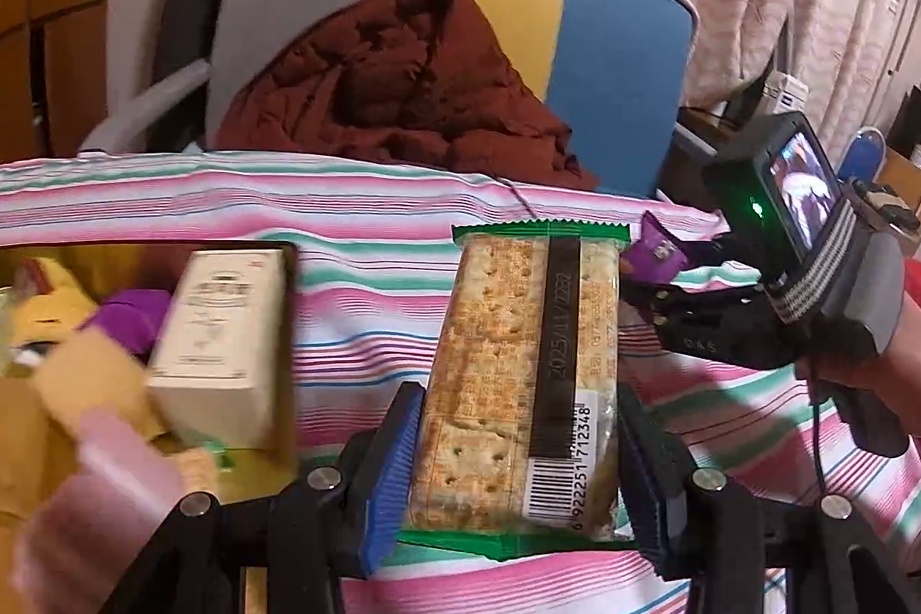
Measure the width of the green-edged snack packet from the image.
4.7 cm

Find the depth of the white carton @ column 213, row 364.
15.2 cm

How much distance separates the camera from the green-edged snack packet?
9.7 cm

How far would I have to move to get from the white carton @ column 213, row 364 to the green-edged snack packet @ column 518, row 453 in a straight line?
13.6 cm

